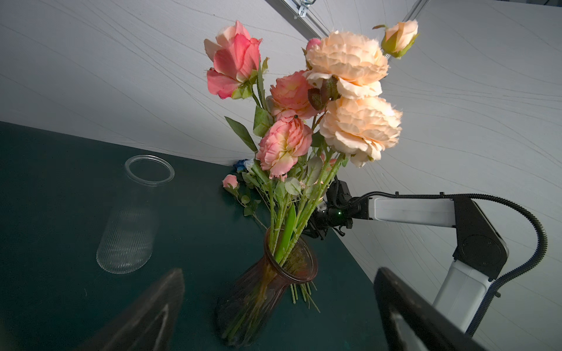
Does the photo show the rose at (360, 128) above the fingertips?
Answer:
yes
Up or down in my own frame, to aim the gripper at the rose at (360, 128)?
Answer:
up
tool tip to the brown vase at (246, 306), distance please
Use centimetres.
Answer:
around 28.4 centimetres
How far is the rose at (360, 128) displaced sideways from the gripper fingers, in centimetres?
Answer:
7.4 centimetres to the right
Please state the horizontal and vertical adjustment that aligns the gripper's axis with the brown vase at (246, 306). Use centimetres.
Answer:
4.7 centimetres to the left / 24.6 centimetres down
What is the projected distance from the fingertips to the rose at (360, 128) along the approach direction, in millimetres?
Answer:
around 105 millimetres
